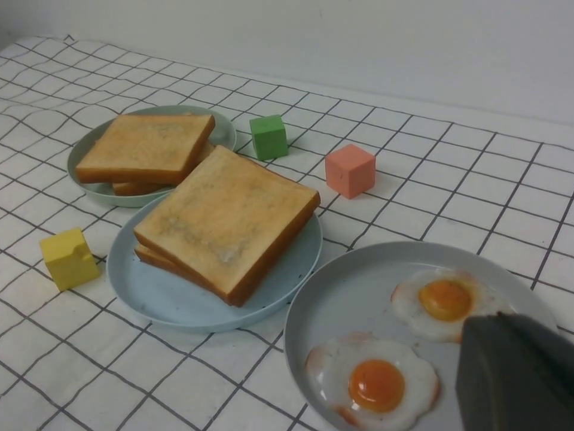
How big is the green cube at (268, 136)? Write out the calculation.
True size ≈ 4.6 cm
Endpoints: (265, 117), (273, 158)
Apparent size = √((273 - 265)² + (158 - 117)²) = 42 px
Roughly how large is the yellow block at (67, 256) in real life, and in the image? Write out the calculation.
True size ≈ 4.8 cm
Endpoints: (58, 233), (79, 284)
Apparent size = √((79 - 58)² + (284 - 233)²) = 55 px
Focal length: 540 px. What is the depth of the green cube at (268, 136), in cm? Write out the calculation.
Depth = focal length · true size / apparent size = 540 · 4.6 / 42 = 59.1 cm
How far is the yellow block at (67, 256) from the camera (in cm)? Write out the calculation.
Depth = focal length · true size / apparent size = 540 · 4.8 / 55 = 47.1 cm
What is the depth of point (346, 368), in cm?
37.5
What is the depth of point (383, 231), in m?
0.491
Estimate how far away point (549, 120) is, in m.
0.596
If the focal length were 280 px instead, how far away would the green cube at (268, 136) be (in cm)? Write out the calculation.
Depth = focal length · true size / apparent size = 280 · 4.6 / 42 = 30.7 cm
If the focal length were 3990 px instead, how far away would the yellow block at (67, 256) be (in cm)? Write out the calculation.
Depth = focal length · true size / apparent size = 3990 · 4.8 / 55 = 348.2 cm
